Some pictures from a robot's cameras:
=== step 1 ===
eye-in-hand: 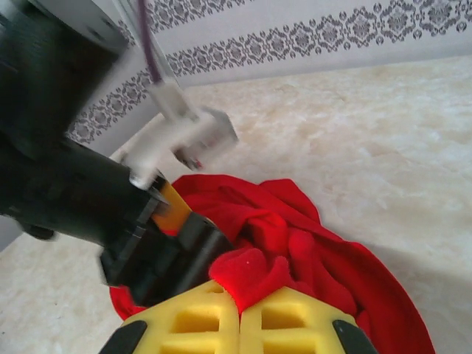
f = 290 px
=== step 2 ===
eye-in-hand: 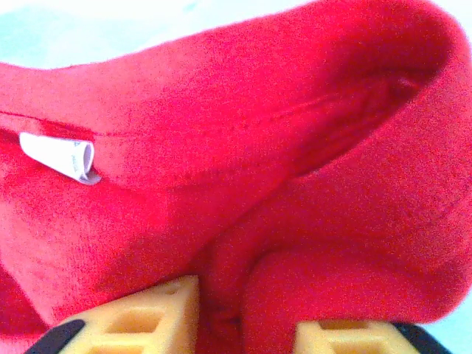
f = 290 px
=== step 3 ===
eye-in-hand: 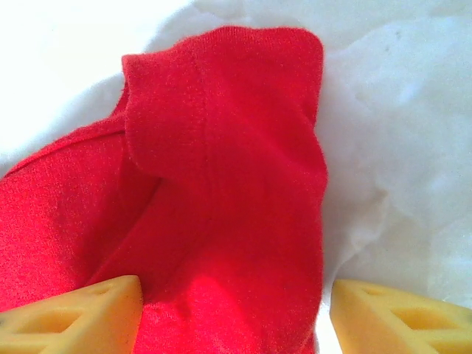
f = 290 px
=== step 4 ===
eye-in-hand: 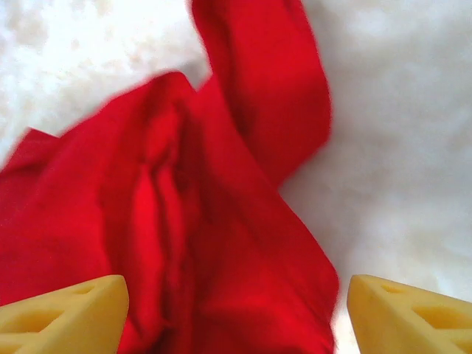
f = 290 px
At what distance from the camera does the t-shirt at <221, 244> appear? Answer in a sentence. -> The distance between the lens and the t-shirt at <221, 244> is 16.0 cm.
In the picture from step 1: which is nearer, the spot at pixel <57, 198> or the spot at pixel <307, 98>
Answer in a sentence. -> Of the two, the spot at pixel <57, 198> and the spot at pixel <307, 98>, the one nearest the camera is the spot at pixel <57, 198>.
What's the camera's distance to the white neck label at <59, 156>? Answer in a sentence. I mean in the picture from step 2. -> Along the camera's viewing axis, the white neck label at <59, 156> is 7.3 cm out.
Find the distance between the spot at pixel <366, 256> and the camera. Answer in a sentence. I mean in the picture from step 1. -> The distance from the camera to the spot at pixel <366, 256> is 24.4 cm.
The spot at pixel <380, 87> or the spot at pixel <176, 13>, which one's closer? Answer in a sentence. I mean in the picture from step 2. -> Of the spot at pixel <176, 13> and the spot at pixel <380, 87>, the shallower in depth is the spot at pixel <380, 87>.
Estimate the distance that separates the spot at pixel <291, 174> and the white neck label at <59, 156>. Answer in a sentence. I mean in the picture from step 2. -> The vector from the spot at pixel <291, 174> to the white neck label at <59, 156> has a length of 5.8 cm.
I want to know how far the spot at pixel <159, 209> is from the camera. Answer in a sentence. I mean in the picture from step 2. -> Relative to the camera, the spot at pixel <159, 209> sits at a depth of 6.7 cm.
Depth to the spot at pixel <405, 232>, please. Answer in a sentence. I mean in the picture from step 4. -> The distance between the lens and the spot at pixel <405, 232> is 14.5 cm.
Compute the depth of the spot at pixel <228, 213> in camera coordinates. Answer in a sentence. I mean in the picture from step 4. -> In camera coordinates, the spot at pixel <228, 213> has a depth of 16.0 cm.
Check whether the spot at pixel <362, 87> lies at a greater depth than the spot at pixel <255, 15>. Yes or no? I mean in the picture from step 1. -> no
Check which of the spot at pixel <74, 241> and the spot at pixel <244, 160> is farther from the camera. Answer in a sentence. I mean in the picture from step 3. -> Of the spot at pixel <74, 241> and the spot at pixel <244, 160>, the more remote from the camera is the spot at pixel <74, 241>.
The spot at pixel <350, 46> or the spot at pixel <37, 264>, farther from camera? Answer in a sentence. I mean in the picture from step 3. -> Given the spot at pixel <350, 46> and the spot at pixel <37, 264>, the farther one from the lens is the spot at pixel <37, 264>.
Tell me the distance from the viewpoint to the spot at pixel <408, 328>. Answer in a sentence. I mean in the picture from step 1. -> Measured from the camera, the spot at pixel <408, 328> is 20.7 cm away.
